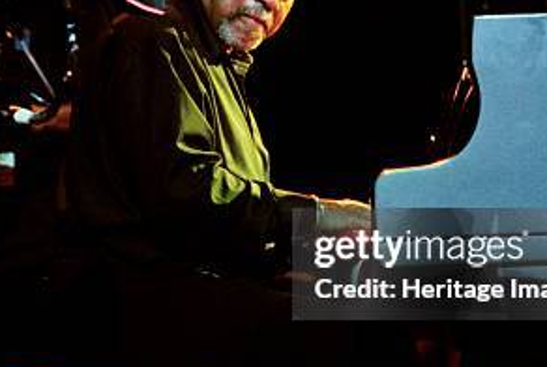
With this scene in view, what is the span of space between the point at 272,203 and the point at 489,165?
2.93ft

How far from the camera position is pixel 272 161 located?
927 cm

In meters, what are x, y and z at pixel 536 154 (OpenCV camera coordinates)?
(0.51, -0.06, 4.83)

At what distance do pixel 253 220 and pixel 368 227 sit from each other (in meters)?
0.40

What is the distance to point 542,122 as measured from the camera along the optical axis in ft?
15.9

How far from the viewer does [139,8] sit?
5.55 metres

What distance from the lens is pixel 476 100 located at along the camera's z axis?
4.99 meters

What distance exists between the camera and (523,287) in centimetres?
484

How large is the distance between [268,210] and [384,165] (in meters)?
3.55

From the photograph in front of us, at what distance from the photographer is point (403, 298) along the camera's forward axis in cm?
515

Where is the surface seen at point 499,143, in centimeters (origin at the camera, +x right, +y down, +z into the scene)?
(44, -8, 488)

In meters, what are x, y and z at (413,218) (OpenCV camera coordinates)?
(0.27, 0.07, 4.93)

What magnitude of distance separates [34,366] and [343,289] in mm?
2657

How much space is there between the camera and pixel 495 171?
486 centimetres

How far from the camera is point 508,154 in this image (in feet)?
16.0

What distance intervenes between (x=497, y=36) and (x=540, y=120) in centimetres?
21

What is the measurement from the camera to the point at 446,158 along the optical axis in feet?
16.7
